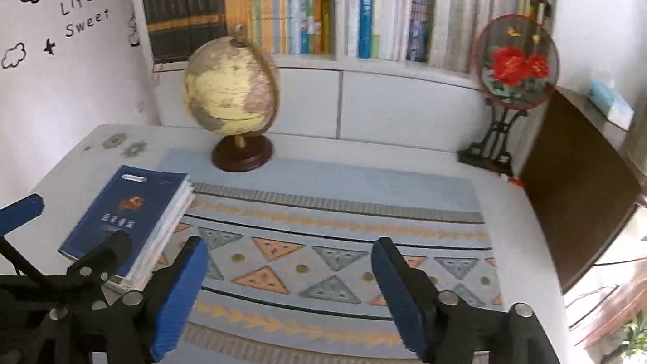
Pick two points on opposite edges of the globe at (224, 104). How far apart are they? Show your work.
Real size ≈ 16.7 cm
Edge pixels: (185, 104), (278, 104)
Size in pixels = 278 - 185 = 93 px
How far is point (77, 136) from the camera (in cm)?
144.7
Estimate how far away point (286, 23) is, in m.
0.560
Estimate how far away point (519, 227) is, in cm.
39.8
